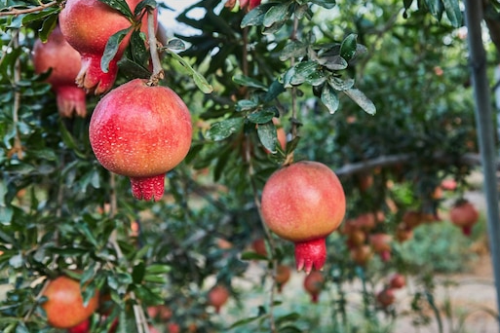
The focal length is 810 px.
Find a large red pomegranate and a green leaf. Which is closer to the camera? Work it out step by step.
Large red pomegranate: at (140, 134), depth ≈ 63.2 cm
Green leaf: at (450, 3), depth ≈ 78.2 cm
Depths: 63.2 < 78.2
Answer: large red pomegranate
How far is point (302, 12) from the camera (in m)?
0.74
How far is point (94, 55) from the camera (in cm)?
69.1
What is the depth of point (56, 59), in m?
0.88
